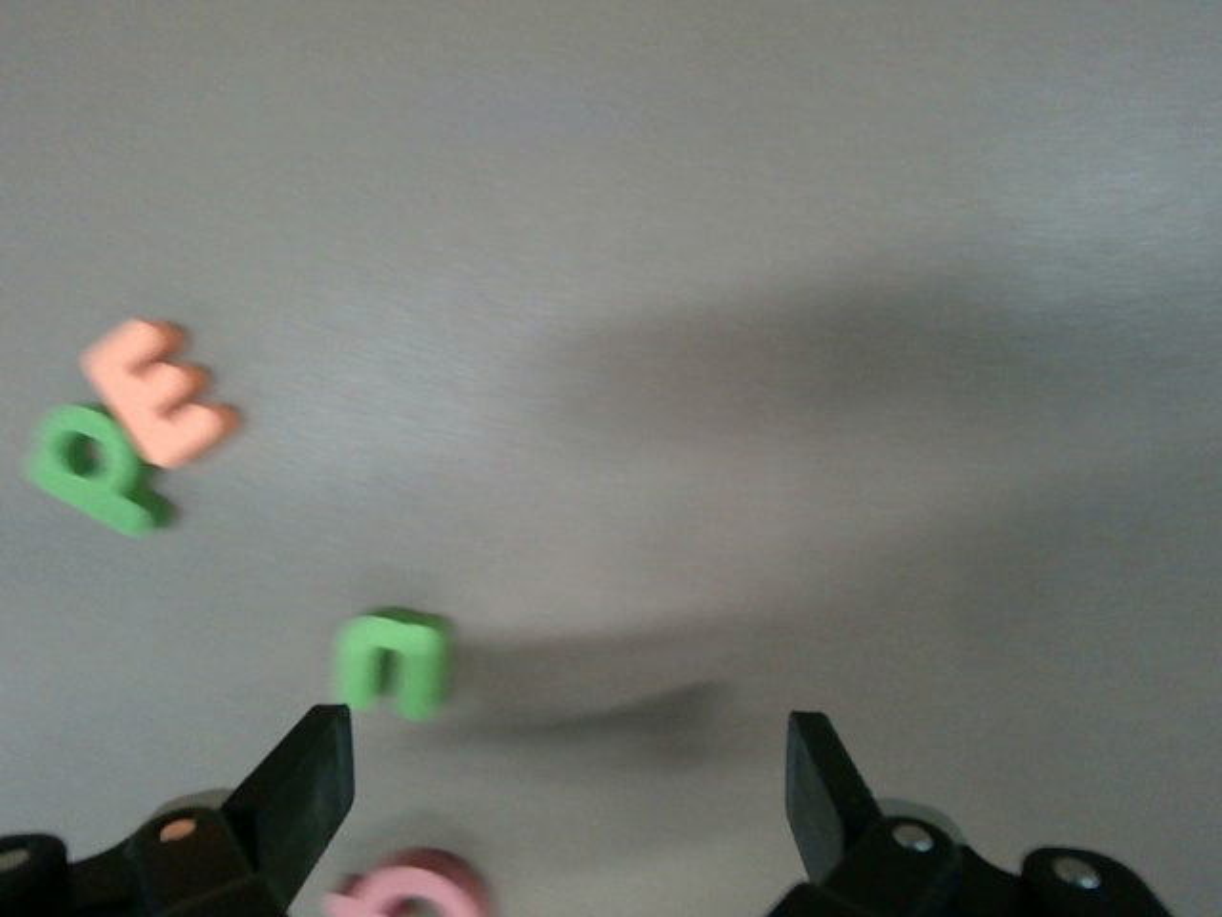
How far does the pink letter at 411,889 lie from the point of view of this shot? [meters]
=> 0.181
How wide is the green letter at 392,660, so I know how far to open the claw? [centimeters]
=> 2.7
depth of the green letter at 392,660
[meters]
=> 0.181
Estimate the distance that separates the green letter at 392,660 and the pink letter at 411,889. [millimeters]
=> 57
